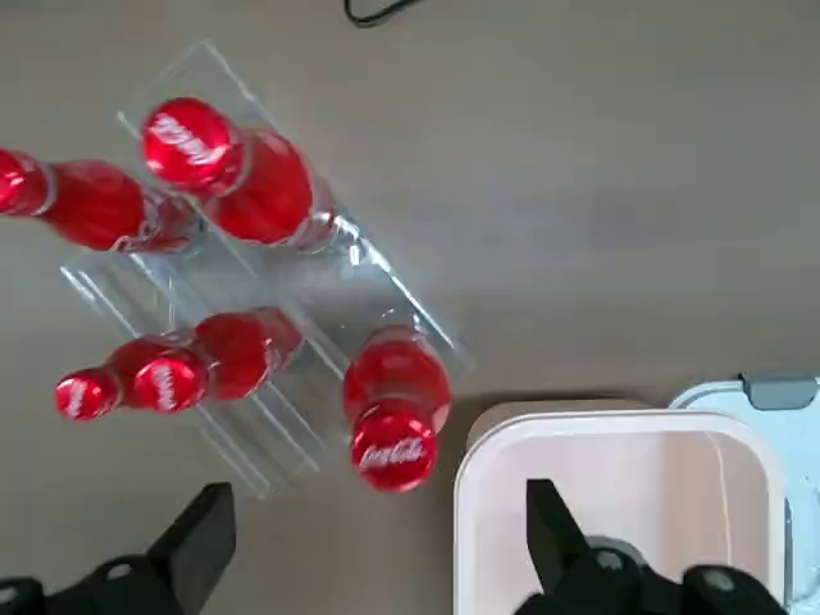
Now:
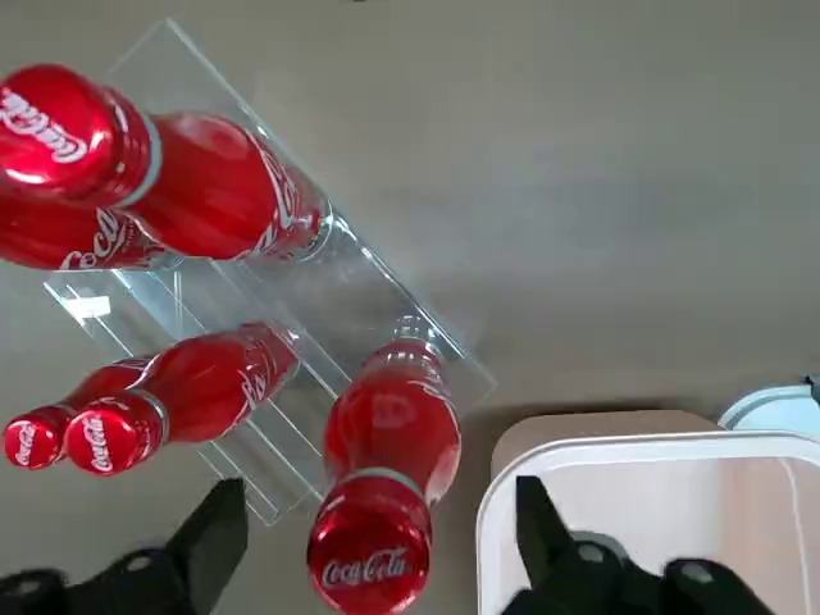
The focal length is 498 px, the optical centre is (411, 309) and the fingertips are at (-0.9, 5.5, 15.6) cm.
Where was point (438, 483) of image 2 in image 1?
[437, 415]
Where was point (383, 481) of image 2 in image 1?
[400, 400]
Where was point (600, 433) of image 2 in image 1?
[565, 412]
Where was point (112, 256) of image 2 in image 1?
[150, 241]
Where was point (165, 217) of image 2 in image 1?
[236, 208]
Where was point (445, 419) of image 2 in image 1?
[440, 376]
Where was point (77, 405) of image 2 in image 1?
[119, 366]
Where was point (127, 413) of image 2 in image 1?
[187, 363]
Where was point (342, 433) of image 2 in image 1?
[359, 381]
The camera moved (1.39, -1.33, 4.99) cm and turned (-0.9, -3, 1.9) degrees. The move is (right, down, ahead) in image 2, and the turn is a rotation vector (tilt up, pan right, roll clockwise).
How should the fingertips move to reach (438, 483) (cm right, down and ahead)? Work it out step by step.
Match in image 1: (437, 415)
Lens distortion: small
Corrected for the turn = (437, 415) rotated by (0.9, 3, -1.9) degrees = (466, 406)
Parallax in y = 406 - 483 = -77 px
Pixels from centre = 406 - 309 = 97 px
Depth = (focal length * move down - pixels from centre * move ahead) / parallax = (498 * (-1.33) - 97 * 4.99) / (-77) = (-662.34 - 484.03) / (-77) = -1146.37 / (-77) = 14.9 cm
Right of the camera = (x - centre x) * depth / focal length = (438 - 411) * 14.9 / 498 = 0.8 cm
Down from the camera = (y - centre y) * depth / focal length = (483 - 309) * 14.9 / 498 = 5.2 cm
From the fingertips = (right, down, depth) - fingertips = (0.8, 5.2, 14.9) - (-0.9, 5.5, 15.6) = (1.7, -0.3, -0.7) cm
Between the fingers? yes
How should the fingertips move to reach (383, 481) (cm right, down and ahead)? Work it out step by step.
Match in image 1: (400, 400)
Lens distortion: small
Corrected for the turn = (400, 400) rotated by (0.9, 3, -1.9) degrees = (429, 392)
Parallax in y = 392 - 481 = -89 px
Pixels from centre = 392 - 309 = 83 px
Depth = (focal length * move down - pixels from centre * move ahead) / parallax = (498 * (-1.33) - 83 * 4.99) / (-89) = (-662.34 - 414.17) / (-89) = -1076.51 / (-89) = 12.1 cm
Right of the camera = (x - centre x) * depth / focal length = (383 - 411) * 12.1 / 498 = -0.7 cm
Down from the camera = (y - centre y) * depth / focal length = (481 - 309) * 12.1 / 498 = 4.2 cm
From the fingertips = (right, down, depth) - fingertips = (-0.7, 4.2, 12.1) - (-0.9, 5.5, 15.6) = (0.2, -1.3, -3.5) cm
Between the fingers? maybe
